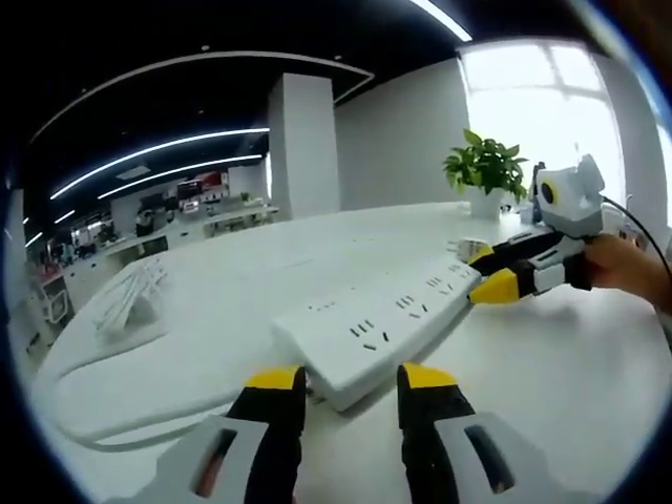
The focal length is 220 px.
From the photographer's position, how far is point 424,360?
0.419ft

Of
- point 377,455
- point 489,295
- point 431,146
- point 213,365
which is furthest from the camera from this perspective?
point 431,146

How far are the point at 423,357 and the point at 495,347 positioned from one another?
0.058m

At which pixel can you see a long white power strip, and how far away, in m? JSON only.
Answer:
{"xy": [368, 326], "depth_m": 0.130}

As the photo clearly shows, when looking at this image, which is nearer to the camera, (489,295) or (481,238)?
(489,295)

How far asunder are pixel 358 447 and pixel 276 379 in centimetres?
5.2

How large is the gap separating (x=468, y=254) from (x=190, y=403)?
36.6 centimetres

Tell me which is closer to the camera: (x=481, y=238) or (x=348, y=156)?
(x=481, y=238)

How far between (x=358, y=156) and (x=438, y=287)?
3.330 metres

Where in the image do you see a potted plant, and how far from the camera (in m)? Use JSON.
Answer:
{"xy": [484, 168], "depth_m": 0.666}

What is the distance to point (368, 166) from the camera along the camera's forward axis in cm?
300.0

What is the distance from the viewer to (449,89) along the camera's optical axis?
1.714 m

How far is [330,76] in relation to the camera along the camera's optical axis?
2.424 m

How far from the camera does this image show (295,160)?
8.906ft

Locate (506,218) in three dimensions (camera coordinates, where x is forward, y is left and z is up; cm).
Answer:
(72.3, -65.6, 18.8)

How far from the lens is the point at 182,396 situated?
9.6 cm

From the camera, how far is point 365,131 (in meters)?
2.820

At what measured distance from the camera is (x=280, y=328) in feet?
0.429

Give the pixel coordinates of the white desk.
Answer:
(557, 389)

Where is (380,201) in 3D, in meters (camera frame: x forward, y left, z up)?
(3.020, -0.485, 0.896)
